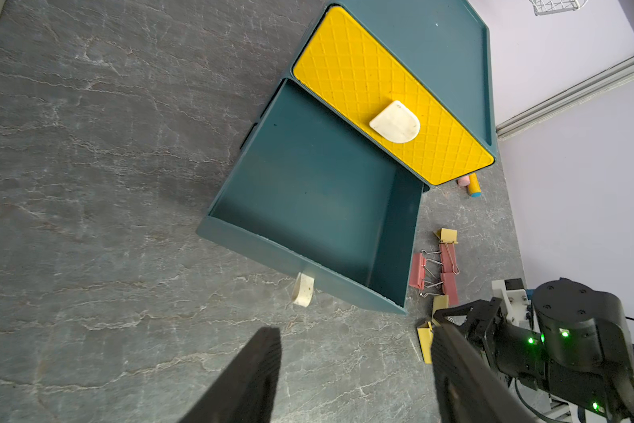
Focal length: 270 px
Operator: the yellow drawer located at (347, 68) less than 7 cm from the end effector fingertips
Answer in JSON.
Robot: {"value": false}
